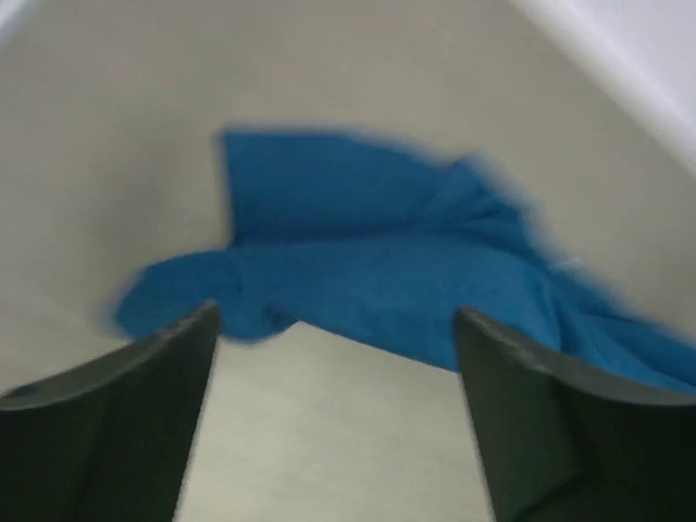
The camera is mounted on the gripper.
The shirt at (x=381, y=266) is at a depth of 37 centimetres.
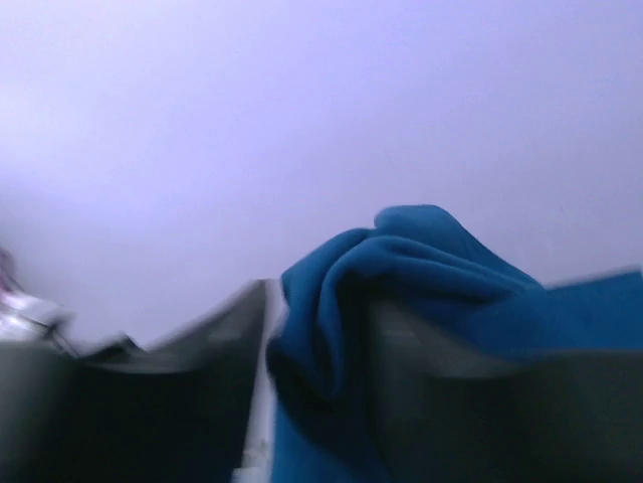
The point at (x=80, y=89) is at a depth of 50 centimetres.
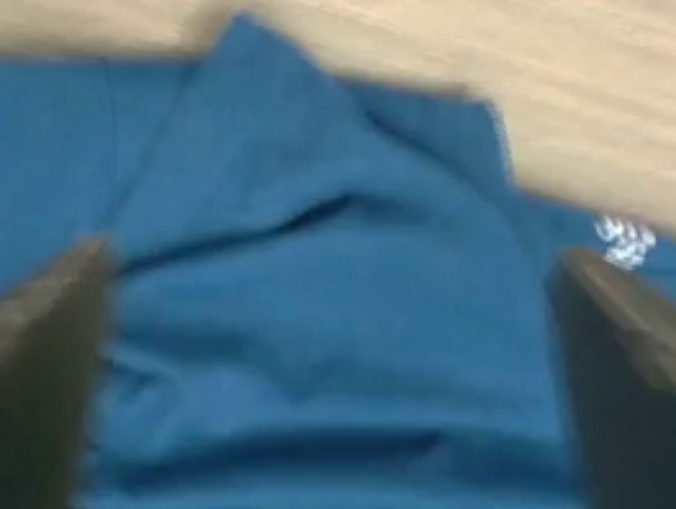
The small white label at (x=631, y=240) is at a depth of 38 centimetres.
